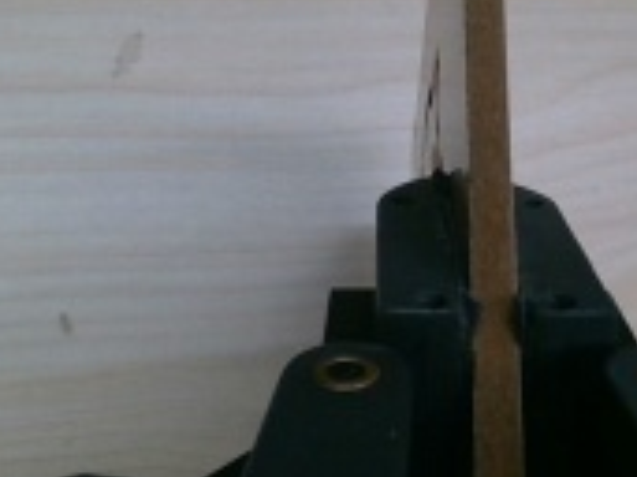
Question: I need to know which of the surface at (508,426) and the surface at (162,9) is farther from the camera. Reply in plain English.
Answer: The surface at (162,9) lies farther out.

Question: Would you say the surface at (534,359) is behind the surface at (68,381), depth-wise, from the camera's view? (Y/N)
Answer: N.

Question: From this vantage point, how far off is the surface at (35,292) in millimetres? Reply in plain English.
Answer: The depth is 214 mm.

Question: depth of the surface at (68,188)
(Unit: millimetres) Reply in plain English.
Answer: Depth: 225 mm.

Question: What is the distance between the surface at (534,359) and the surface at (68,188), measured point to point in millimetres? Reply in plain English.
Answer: Looks like 172 mm.

